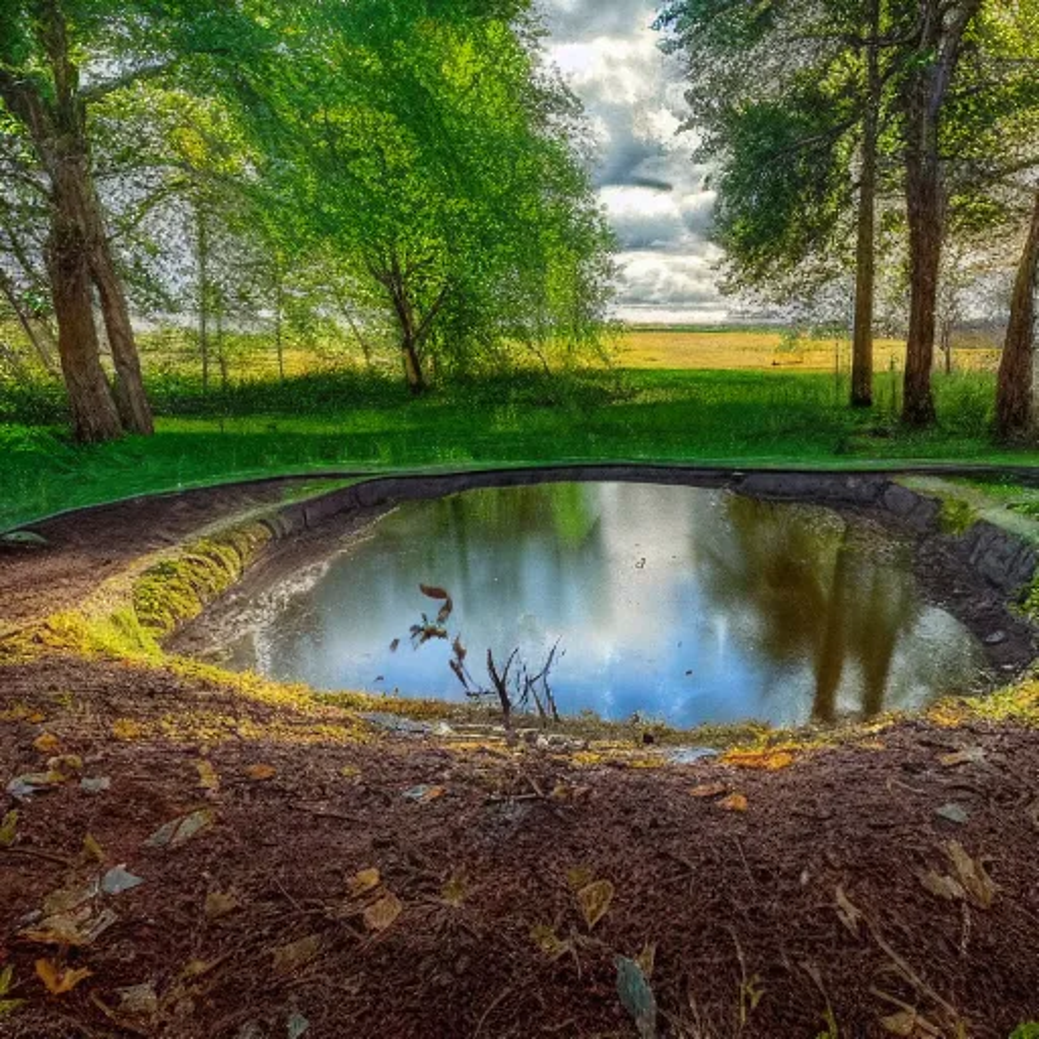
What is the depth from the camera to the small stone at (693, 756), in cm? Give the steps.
Edge pixels: (668, 755), (718, 753)
Real size across the line of sight ≈ 25.3 cm
Size in pixels = sqrt((718 - 668)^2 + (755 - 753)^2) = 50 px
Focal length ≈ 820 px
Distance from the camera = focal length * real size / size in pixels = 820 * 25.3 / 50 = 414.9 cm
